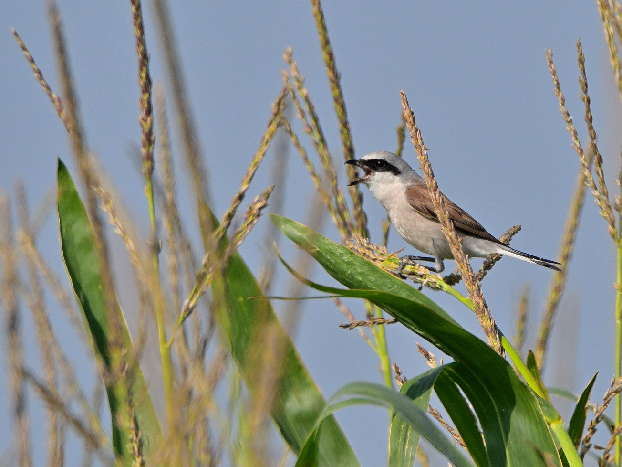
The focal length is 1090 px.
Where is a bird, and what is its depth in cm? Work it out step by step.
Position in the image: (424, 217)
Opposite edges: (346, 162), (560, 269)
Size in the image = √((560 − 346)² + (269 − 162)²) = 239 px
Physical size ≈ 17.0 cm
Distance = focal length × physical size / size in the image = 1090 × 17.0 / 239 = 77.5 cm
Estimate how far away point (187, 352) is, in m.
0.383
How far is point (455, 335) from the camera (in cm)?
43.0
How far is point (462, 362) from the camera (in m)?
0.435
